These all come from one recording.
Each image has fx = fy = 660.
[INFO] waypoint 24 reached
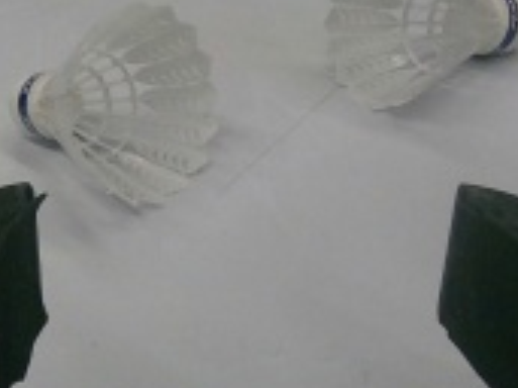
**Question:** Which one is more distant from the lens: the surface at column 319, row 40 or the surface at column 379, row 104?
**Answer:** surface at column 319, row 40

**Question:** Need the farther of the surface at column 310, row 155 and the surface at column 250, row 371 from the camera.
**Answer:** surface at column 310, row 155

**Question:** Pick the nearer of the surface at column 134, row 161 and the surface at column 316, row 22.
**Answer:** surface at column 134, row 161

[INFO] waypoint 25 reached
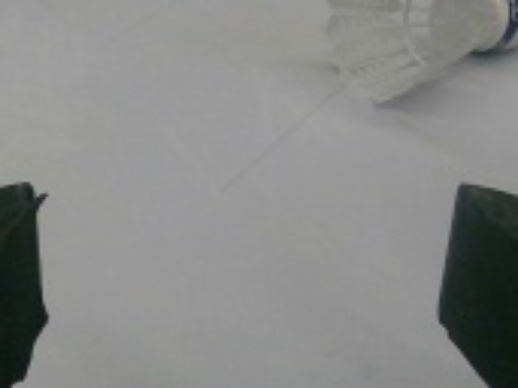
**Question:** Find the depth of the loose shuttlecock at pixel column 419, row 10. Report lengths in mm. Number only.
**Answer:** 262

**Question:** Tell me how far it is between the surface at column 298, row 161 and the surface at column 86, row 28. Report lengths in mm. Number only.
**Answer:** 160

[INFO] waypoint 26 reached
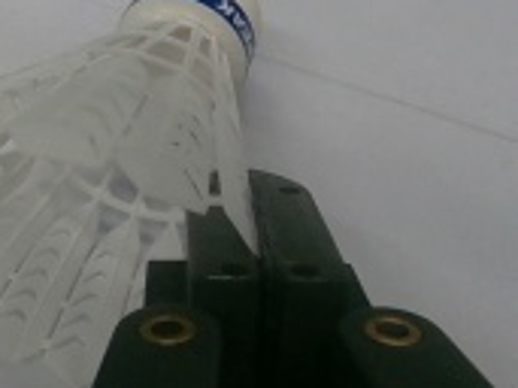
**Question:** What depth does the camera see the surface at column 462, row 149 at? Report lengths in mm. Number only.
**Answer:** 142

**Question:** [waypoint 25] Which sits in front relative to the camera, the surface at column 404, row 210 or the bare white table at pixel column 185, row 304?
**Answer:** bare white table at pixel column 185, row 304

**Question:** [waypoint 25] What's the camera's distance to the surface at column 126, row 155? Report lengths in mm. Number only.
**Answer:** 244

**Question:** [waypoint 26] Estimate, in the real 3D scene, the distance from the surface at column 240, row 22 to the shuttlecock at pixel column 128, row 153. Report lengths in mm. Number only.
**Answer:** 29

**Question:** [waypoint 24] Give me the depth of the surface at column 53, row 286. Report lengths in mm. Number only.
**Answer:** 191

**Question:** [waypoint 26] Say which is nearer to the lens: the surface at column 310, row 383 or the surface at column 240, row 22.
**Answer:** surface at column 310, row 383

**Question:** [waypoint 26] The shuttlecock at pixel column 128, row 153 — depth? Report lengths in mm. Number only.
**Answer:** 87

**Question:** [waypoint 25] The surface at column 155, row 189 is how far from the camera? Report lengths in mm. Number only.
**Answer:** 227

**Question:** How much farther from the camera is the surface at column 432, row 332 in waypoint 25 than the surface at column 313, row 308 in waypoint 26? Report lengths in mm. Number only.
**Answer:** 97

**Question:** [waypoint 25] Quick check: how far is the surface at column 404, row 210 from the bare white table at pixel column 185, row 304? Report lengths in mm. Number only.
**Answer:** 76

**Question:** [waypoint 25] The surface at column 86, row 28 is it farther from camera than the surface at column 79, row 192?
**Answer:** Yes.

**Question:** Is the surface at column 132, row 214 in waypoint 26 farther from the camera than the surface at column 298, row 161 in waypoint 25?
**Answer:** No.

